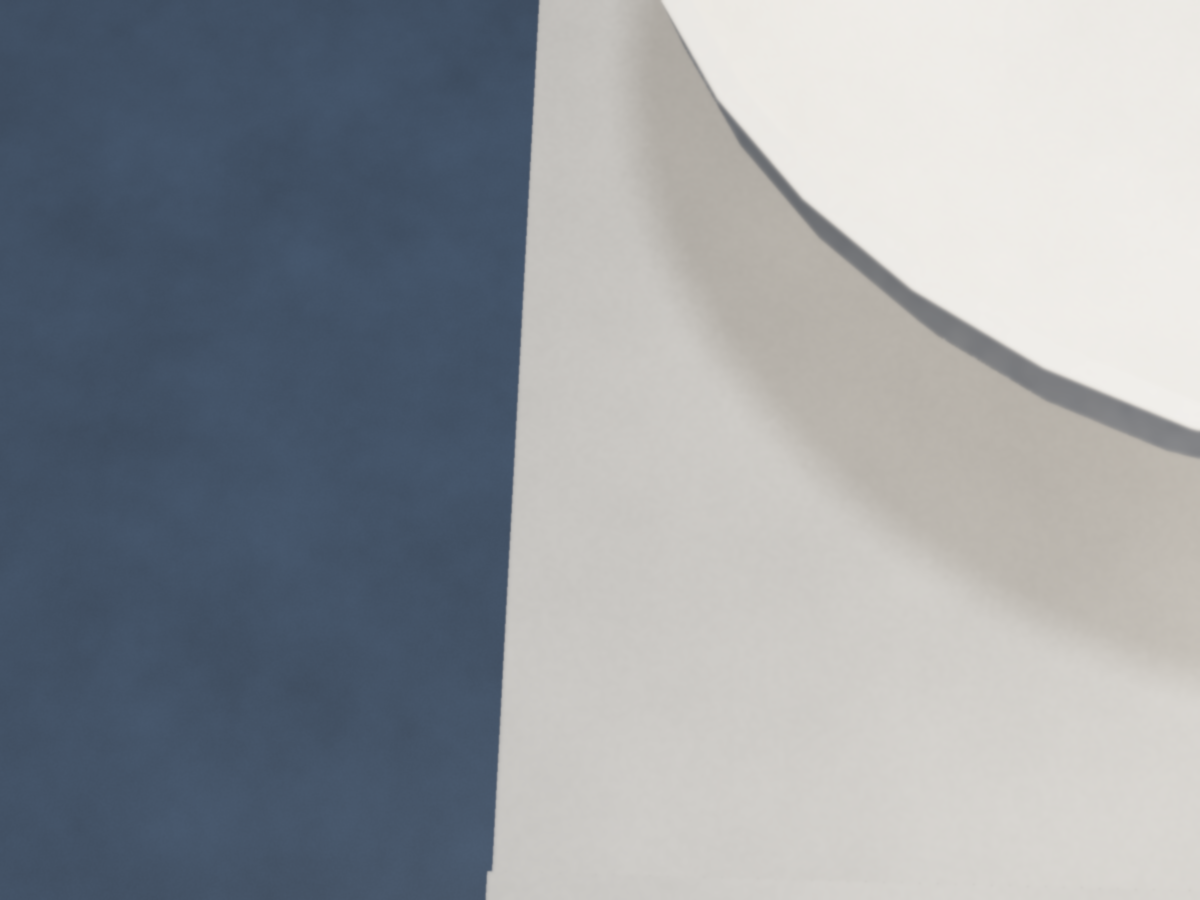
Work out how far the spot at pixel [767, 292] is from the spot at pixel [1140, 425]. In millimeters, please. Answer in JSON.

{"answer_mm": 67}

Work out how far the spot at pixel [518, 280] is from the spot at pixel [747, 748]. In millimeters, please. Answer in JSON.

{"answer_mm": 710}

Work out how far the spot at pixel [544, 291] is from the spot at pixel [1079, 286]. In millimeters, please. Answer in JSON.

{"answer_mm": 65}

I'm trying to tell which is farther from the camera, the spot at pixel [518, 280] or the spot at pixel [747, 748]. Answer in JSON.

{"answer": "spot at pixel [518, 280]"}

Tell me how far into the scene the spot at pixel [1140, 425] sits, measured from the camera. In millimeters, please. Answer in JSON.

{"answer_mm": 208}

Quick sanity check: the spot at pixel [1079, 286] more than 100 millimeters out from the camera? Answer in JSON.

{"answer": true}

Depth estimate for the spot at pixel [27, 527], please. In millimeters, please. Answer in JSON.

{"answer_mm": 880}

